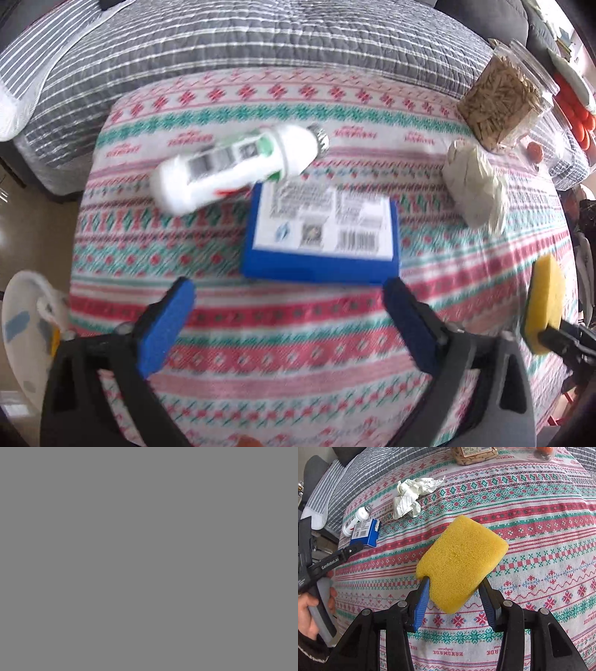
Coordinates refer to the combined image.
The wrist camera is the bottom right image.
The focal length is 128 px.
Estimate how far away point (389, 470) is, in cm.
29.4
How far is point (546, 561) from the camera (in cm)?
12.9
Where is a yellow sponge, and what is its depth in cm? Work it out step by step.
Pixel: (460, 565)
Opposite edges: (434, 542), (480, 582)
Size in the image = √((480 - 434)² + (582 - 542)²) = 61 px
True size ≈ 5.6 cm
Distance from the camera = focal length × true size / size in the image = 128 × 5.6 / 61 = 11.8 cm
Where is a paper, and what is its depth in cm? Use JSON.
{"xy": [413, 496], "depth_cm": 17.4}
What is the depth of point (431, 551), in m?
0.119
